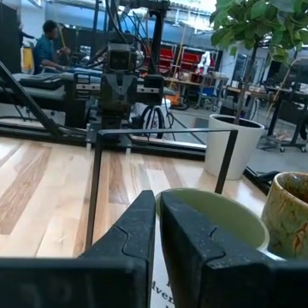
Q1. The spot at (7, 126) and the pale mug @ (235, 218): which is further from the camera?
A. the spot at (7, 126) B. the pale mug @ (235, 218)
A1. A

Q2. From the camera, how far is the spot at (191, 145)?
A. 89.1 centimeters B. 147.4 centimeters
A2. A

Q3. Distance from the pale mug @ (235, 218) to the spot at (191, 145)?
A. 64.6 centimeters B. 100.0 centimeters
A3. A

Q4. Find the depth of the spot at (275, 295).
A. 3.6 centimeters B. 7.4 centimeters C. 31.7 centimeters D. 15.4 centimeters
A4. A

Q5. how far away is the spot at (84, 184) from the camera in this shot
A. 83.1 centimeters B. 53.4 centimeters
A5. B

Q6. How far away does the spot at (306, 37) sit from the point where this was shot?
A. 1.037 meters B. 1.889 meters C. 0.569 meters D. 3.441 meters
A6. C

